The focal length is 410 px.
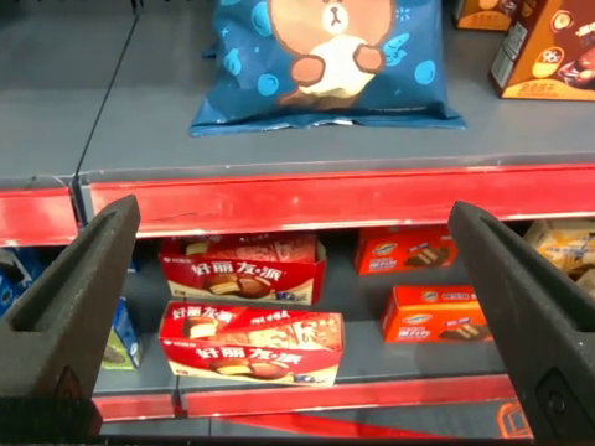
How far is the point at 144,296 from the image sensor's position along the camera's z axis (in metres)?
0.630

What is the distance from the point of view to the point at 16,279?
611 millimetres

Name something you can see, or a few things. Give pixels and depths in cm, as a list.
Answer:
- blue shrimp snack bag (327, 56): 24.9 cm

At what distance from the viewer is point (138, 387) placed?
0.545m

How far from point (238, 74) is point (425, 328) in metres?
0.463

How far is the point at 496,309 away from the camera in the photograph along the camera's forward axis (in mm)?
100

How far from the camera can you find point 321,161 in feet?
0.881

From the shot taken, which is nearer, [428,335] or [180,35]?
[180,35]

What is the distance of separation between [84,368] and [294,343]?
0.427 metres

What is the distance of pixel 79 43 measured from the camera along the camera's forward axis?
0.369m

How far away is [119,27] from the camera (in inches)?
15.31

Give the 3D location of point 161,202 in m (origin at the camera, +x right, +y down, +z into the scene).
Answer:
(-0.089, -0.014, 0.259)

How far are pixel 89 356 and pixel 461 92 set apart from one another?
0.338 meters

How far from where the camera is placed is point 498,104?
1.069ft

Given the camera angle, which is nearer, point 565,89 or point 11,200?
point 11,200

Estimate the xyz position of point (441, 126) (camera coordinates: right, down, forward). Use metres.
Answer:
(0.104, -0.070, 0.301)

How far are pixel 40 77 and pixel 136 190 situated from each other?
0.175m

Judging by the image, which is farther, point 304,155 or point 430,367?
point 430,367
